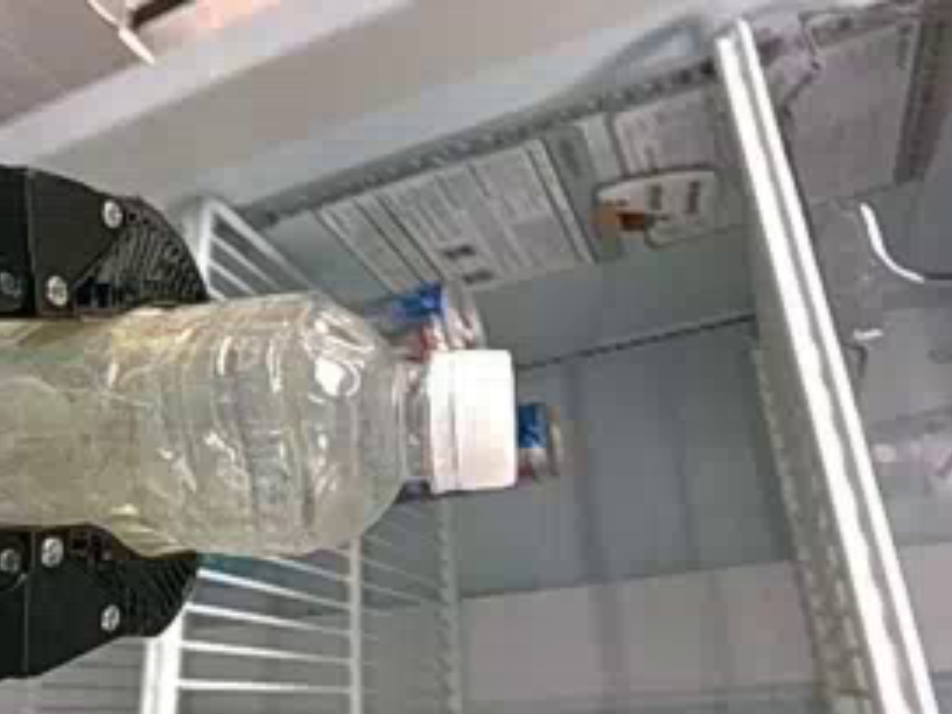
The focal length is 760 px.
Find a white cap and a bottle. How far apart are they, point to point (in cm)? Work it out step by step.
White cap: at (474, 376), depth ≈ 15.6 cm
Bottle: at (218, 428), depth ≈ 14.4 cm
Difference across the image ≈ 5.0 cm
Depth difference = 15.6 - 14.4 = 1.2 cm
Total distance = √(difference across the image² + depth difference²) = √(5.0² + 1.2²) = 5.1 cm
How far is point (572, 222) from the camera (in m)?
0.470
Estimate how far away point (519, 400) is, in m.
0.684
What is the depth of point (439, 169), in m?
0.420
